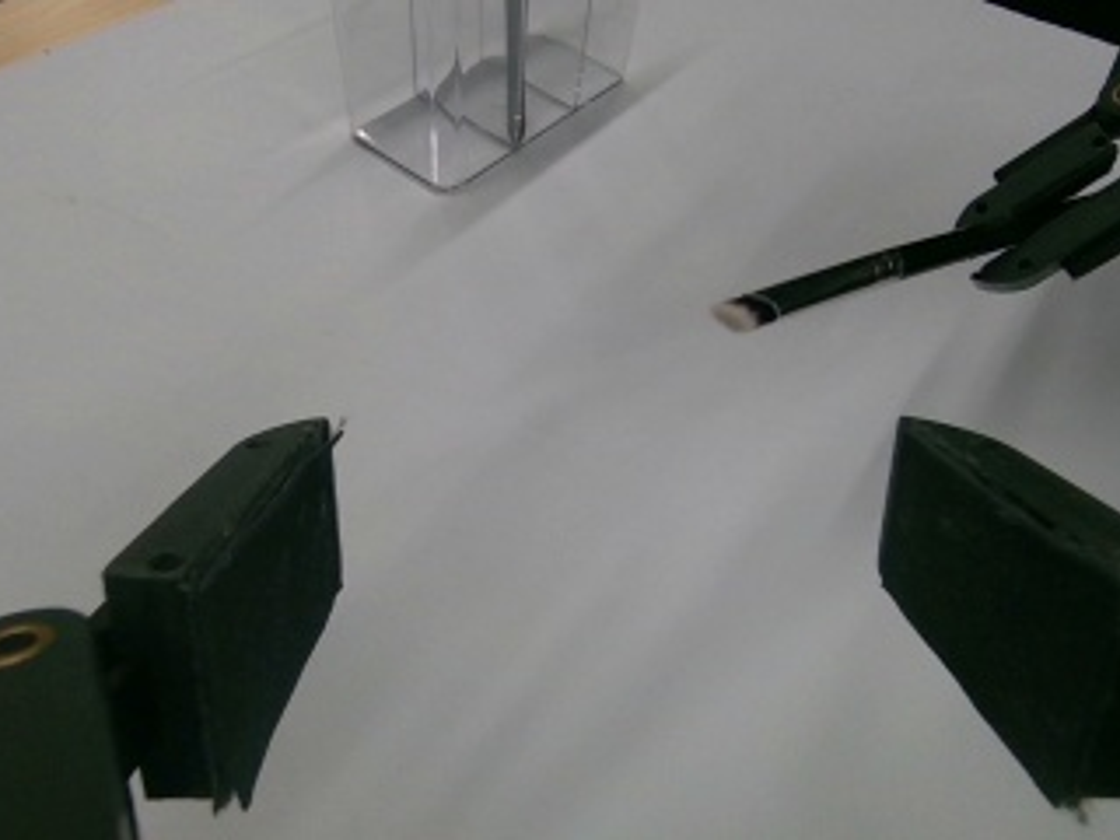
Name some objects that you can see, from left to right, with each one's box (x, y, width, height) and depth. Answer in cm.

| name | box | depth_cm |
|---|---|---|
| clear plastic holder | [332, 0, 305, 192] | 26.6 |
| metal rod | [504, 0, 24, 147] | 30.3 |

